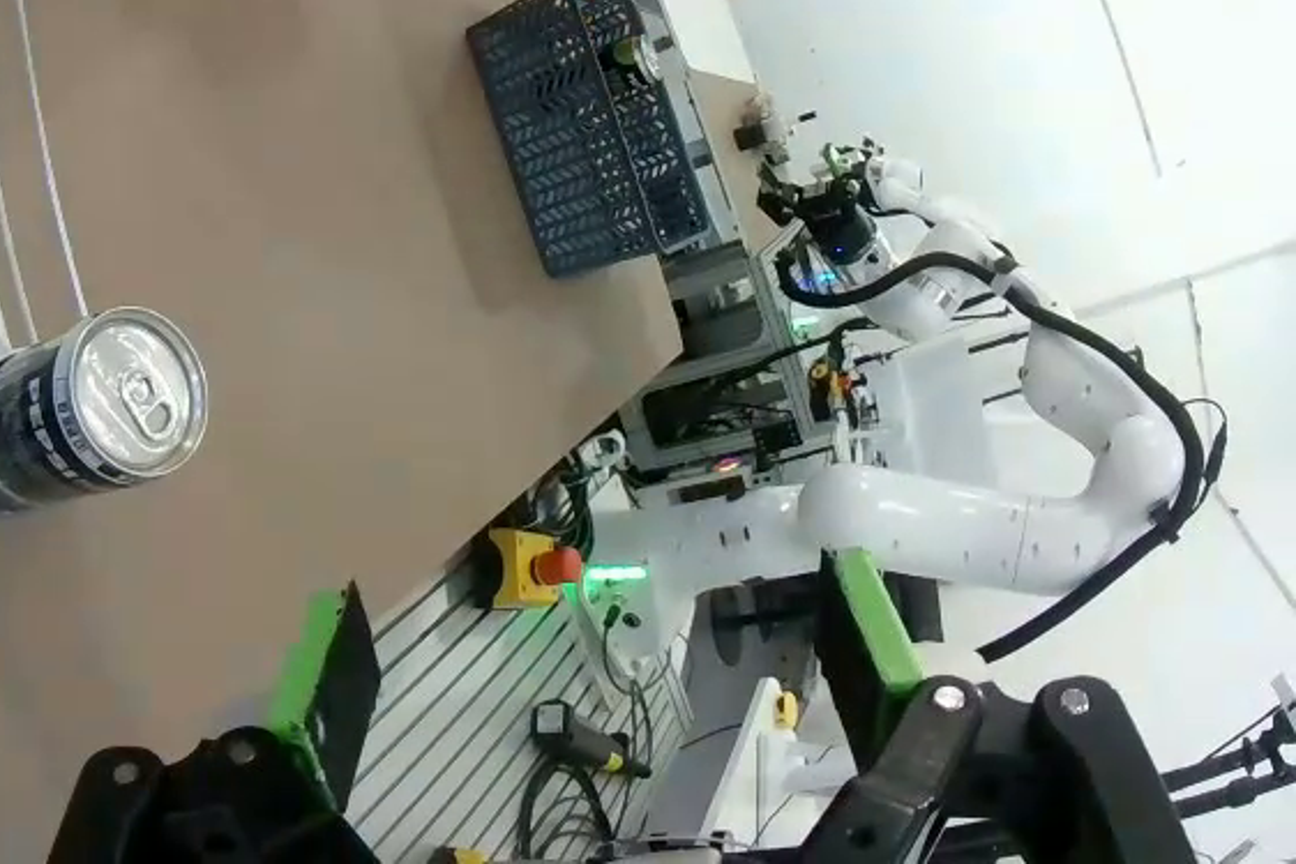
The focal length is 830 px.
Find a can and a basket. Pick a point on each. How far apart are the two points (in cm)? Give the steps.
Can: pixel (100, 408), depth ≈ 22.3 cm
Basket: pixel (600, 167), depth ≈ 79.2 cm
Difference in the image plane ≈ 26.0 cm
Depth difference = 79.2 − 22.3 = 56.9 cm
Straight-line distance = √(difference in the image plane² + depth difference²) = √(26.0² + 56.9²) = 62.6 cm
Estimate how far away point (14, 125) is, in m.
0.348
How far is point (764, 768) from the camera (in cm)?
112.5
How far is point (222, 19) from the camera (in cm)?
50.1
